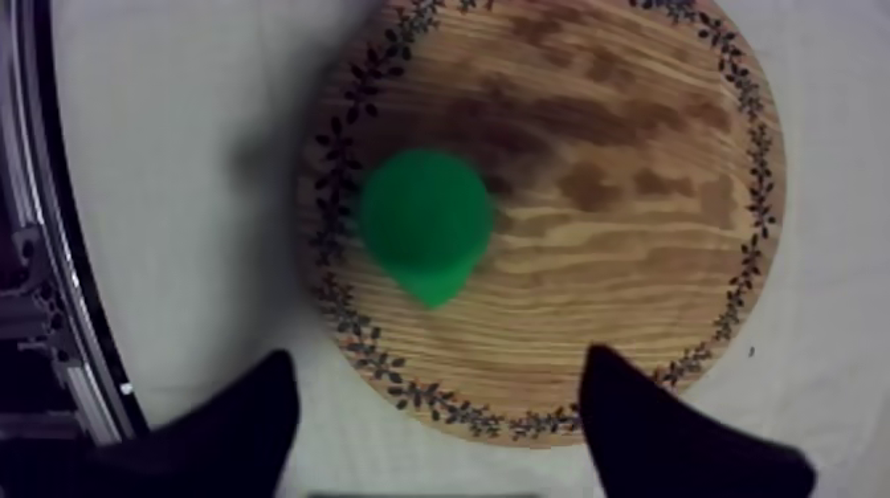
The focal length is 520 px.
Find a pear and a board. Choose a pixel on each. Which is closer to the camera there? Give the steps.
Pear: at (428, 223), depth ≈ 21.4 cm
Board: at (624, 239), depth ≈ 29.2 cm
Compare the depths: 21.4 < 29.2
Closer: pear
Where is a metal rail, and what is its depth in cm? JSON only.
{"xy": [40, 265], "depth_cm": 23.2}
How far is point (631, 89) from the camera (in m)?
0.267
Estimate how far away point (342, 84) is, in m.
0.238
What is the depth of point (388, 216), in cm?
21.6
